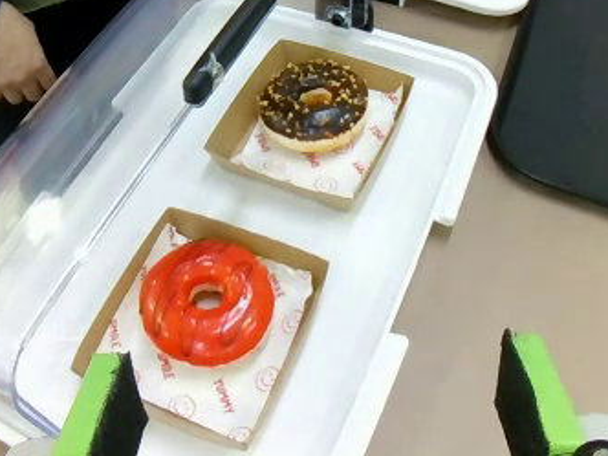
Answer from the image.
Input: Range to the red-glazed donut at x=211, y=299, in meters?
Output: 0.455 meters.
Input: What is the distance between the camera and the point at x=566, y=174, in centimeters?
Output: 53.7 centimeters.
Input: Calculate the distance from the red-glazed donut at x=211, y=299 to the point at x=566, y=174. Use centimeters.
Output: 31.3 centimeters.
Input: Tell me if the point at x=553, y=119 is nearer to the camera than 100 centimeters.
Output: Yes.
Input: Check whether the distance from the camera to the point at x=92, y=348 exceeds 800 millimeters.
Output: No.
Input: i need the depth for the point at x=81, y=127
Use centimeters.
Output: 33.9 centimeters.
